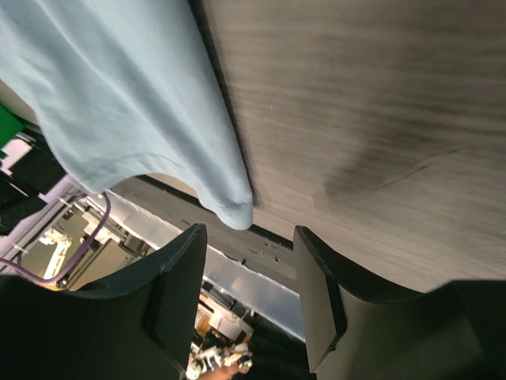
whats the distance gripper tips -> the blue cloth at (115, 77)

0.090 m

